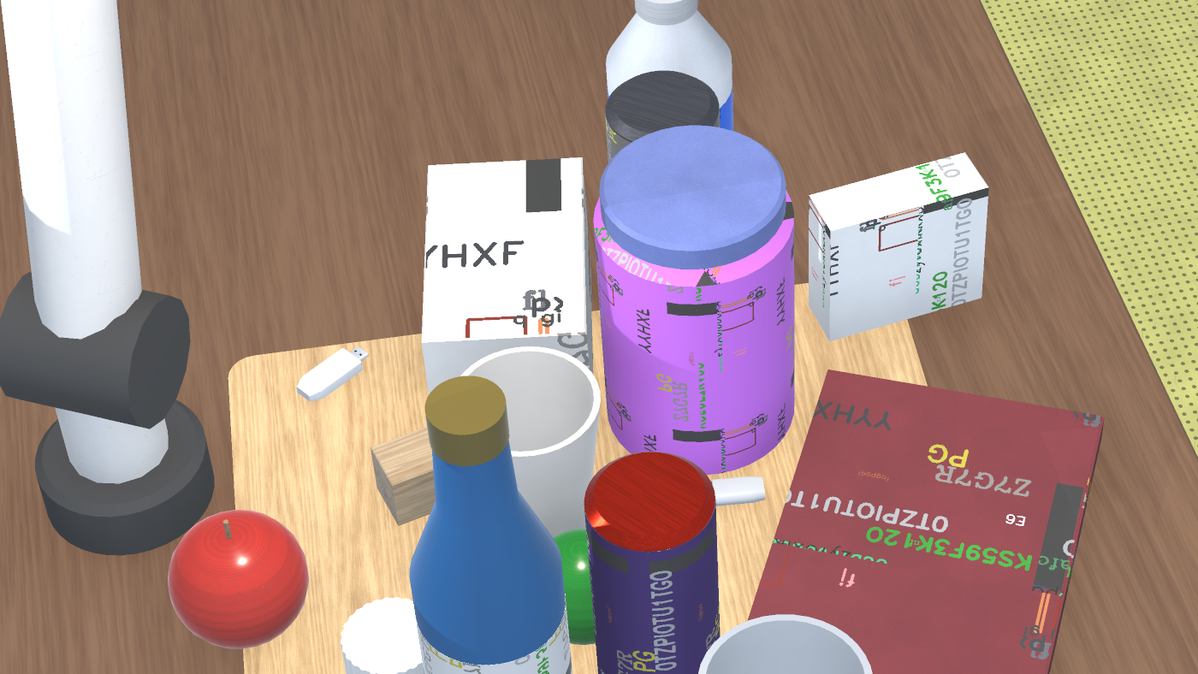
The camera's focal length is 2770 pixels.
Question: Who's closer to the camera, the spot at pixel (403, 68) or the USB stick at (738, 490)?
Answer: the USB stick at (738, 490)

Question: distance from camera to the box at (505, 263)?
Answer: 4.3 ft

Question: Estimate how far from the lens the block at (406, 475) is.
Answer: 4.2 ft

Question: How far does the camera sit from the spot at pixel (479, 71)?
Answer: 5.0 ft

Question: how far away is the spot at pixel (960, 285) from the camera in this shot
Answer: 4.5 ft

